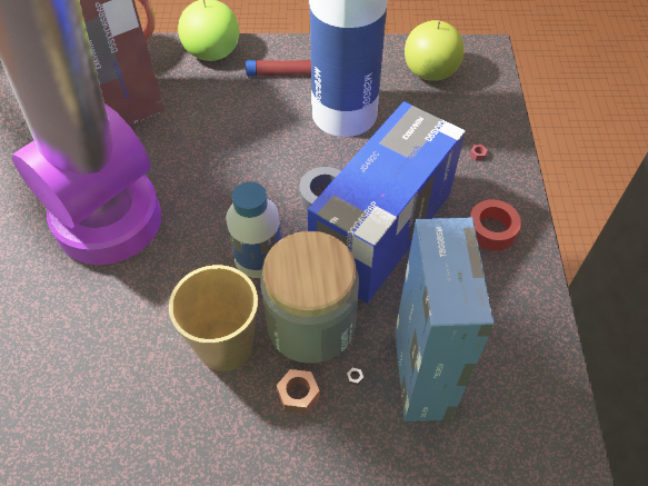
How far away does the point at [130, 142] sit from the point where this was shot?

About 0.600 m.

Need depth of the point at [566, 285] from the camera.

About 0.650 m.

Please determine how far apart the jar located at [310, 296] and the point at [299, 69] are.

About 0.372 m.

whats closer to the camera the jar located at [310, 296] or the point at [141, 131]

The jar located at [310, 296].

